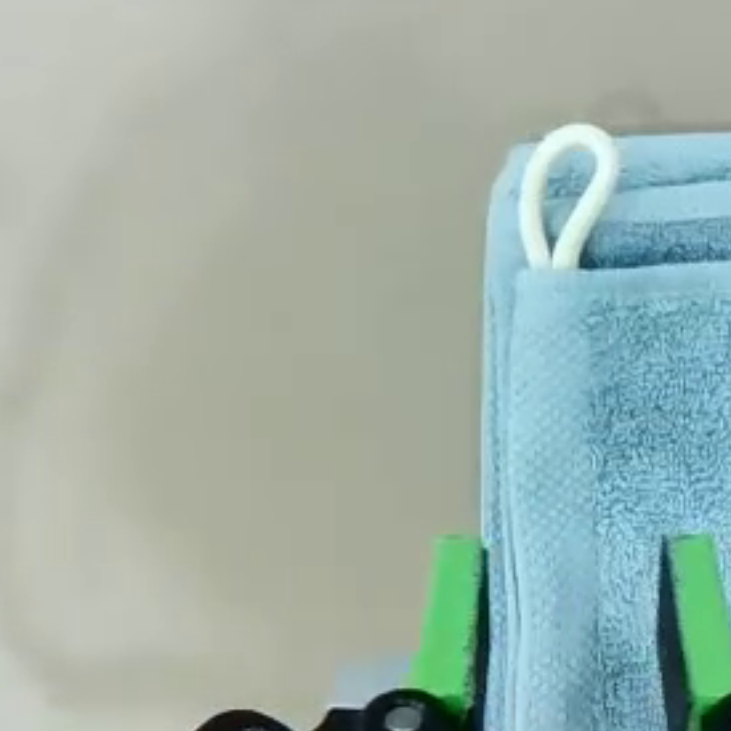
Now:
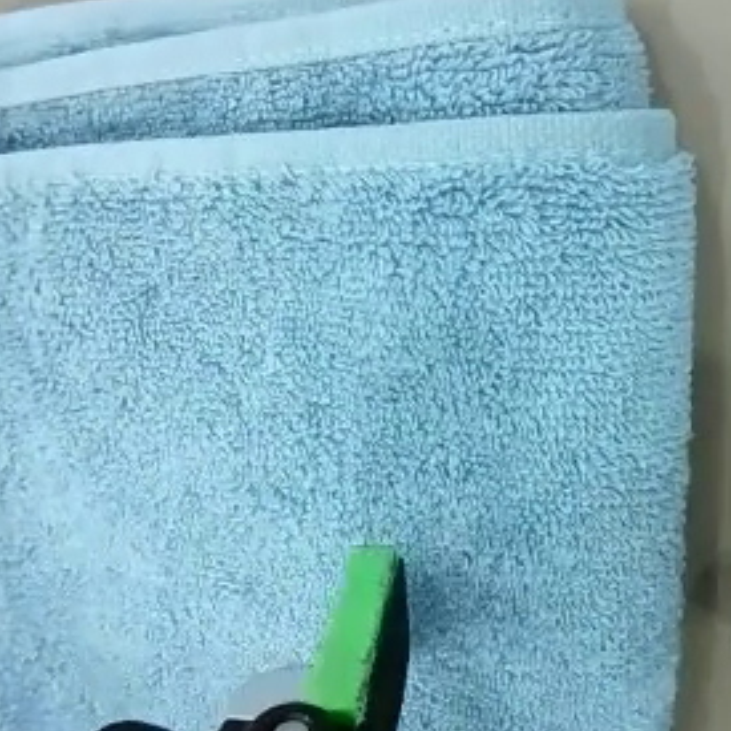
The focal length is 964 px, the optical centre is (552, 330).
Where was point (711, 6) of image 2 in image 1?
out of view
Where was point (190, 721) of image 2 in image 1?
out of view
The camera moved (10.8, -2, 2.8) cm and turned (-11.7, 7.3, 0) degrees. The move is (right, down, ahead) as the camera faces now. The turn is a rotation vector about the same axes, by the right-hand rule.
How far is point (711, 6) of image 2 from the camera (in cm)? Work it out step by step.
Match in image 1: out of view, so can't triangulate
Depth ≈ 13.9 cm
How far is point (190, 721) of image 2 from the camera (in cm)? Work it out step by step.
Match in image 1: out of view, so can't triangulate
Depth ≈ 16.7 cm
